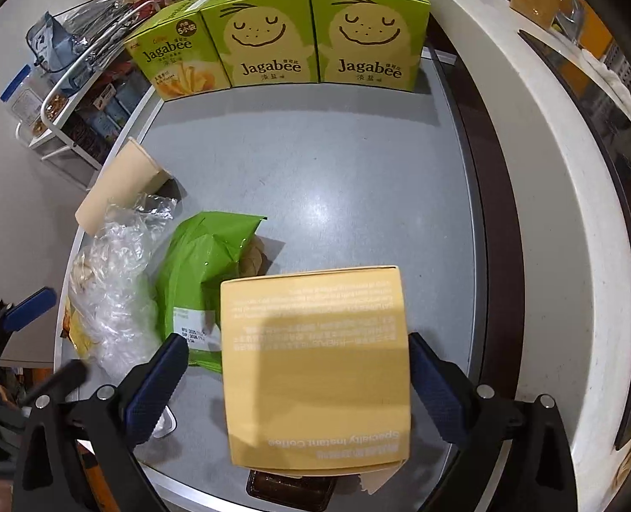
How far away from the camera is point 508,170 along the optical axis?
4.20 inches

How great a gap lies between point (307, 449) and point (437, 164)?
221 mm

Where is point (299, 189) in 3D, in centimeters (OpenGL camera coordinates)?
(-1.2, 5.2, -19.9)

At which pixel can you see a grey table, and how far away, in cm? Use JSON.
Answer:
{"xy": [330, 158], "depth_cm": 20.6}

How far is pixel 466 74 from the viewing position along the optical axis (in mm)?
153

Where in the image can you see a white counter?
[564, 192]

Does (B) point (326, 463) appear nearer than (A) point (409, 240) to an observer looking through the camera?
Yes

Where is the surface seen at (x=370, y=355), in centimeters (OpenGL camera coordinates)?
(2.1, -3.6, -8.9)

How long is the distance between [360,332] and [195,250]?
0.338 feet

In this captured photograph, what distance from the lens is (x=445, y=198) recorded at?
0.19 meters

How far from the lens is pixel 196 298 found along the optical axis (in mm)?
132

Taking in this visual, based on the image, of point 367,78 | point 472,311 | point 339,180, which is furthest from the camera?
point 367,78

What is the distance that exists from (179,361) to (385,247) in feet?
0.48

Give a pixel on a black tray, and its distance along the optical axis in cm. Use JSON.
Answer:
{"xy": [292, 490], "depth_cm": 11.8}

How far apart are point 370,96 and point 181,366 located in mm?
274

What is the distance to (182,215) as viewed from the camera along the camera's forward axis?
0.661 ft

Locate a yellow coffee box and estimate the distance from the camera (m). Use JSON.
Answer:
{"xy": [313, 362], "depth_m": 0.090}

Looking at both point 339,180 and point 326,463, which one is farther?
point 339,180

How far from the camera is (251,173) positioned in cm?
20.8

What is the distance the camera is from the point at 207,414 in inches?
6.00

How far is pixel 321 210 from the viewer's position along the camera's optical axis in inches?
7.57
